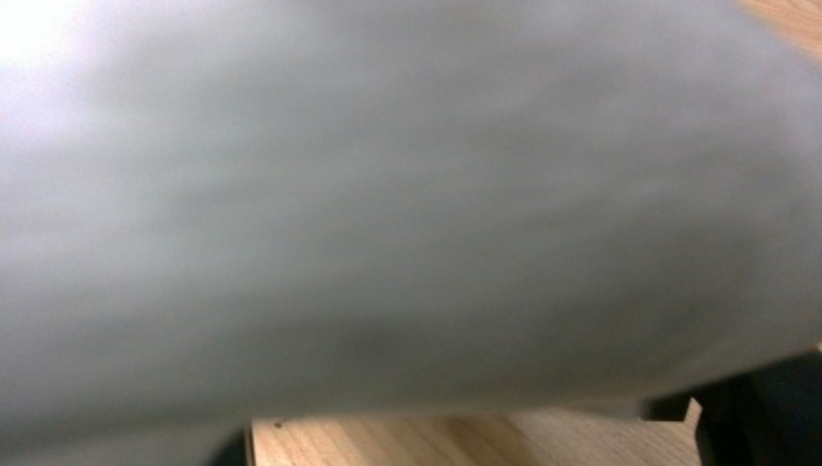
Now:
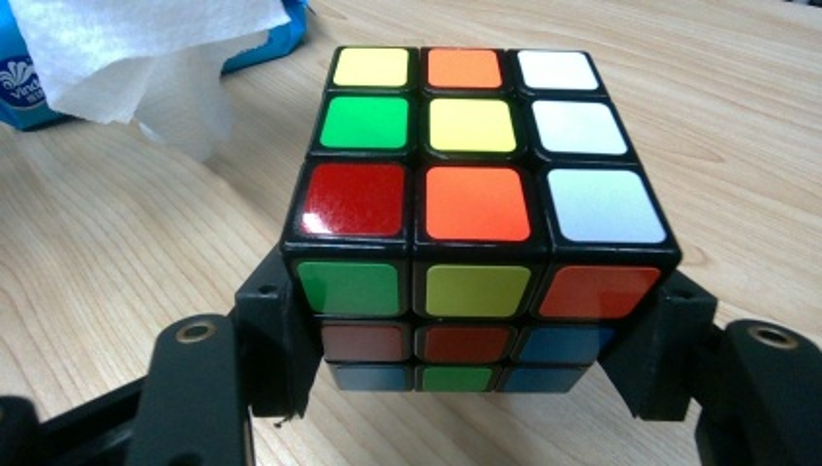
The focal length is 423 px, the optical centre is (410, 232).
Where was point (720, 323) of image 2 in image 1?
out of view
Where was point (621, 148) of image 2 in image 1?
out of view
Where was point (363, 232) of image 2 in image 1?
out of view
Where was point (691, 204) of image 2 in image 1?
out of view
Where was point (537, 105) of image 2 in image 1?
out of view
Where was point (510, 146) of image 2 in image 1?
out of view
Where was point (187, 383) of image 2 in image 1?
on the gripper
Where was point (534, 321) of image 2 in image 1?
out of view
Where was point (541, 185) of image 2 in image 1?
out of view
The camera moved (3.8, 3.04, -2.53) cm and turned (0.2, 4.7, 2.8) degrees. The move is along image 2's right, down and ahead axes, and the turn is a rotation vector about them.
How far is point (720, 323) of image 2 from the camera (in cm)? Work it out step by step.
Match in image 1: out of view, so can't triangulate
Depth by eye ≈ 15.1 cm
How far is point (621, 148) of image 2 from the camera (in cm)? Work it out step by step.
Match in image 1: out of view, so can't triangulate
Depth by eye ≈ 7.3 cm
